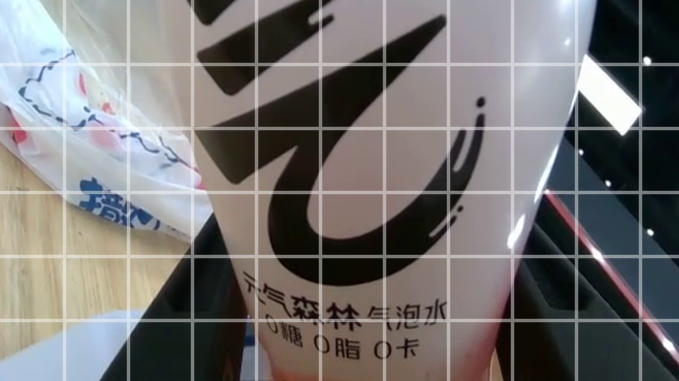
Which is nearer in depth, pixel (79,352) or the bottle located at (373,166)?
the bottle located at (373,166)

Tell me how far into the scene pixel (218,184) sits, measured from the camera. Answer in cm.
approximately 6.8 cm

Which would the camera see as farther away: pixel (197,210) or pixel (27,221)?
pixel (197,210)

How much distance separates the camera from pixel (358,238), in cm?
approximately 6.3 cm

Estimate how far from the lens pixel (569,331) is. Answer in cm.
approximately 7.3 cm

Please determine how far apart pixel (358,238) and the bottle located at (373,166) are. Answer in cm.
approximately 1.2 cm

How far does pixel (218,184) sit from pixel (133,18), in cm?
approximately 37.3 cm

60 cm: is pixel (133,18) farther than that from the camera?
nope

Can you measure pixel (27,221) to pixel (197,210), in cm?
approximately 8.1 cm

